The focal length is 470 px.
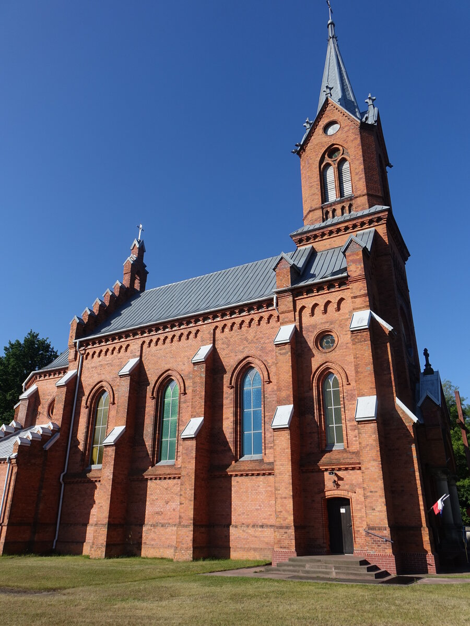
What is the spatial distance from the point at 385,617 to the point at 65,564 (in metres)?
14.0

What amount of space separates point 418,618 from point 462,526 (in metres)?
15.2

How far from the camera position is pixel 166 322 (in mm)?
24750

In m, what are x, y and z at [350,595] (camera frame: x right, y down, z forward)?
(2.67, 6.56, 10.96)

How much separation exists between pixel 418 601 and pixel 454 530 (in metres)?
12.2

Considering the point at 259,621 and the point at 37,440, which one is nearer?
the point at 259,621

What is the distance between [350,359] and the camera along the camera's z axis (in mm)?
19109

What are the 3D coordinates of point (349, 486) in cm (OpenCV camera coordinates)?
(421, 638, 1738)

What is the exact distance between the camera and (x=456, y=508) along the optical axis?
21219 mm

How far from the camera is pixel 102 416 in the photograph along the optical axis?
84.5 feet

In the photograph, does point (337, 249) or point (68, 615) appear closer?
point (68, 615)

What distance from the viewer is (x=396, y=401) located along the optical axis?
57.2 feet

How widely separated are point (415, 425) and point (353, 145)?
15.6 m

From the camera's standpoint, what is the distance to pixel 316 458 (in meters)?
18.3

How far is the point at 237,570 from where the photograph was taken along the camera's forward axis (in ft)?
51.7

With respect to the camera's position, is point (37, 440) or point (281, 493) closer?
point (281, 493)

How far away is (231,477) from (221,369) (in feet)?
16.1

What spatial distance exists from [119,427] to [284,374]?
9.31 meters

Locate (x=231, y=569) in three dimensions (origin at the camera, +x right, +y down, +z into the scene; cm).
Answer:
(-13, 869, 1600)

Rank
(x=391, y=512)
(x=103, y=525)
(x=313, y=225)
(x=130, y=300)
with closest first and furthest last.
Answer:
(x=391, y=512) < (x=103, y=525) < (x=313, y=225) < (x=130, y=300)

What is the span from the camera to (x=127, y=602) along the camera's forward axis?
10234mm

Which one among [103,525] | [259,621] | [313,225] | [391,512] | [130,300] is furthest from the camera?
[130,300]

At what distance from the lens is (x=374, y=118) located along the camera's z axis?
88.1 ft
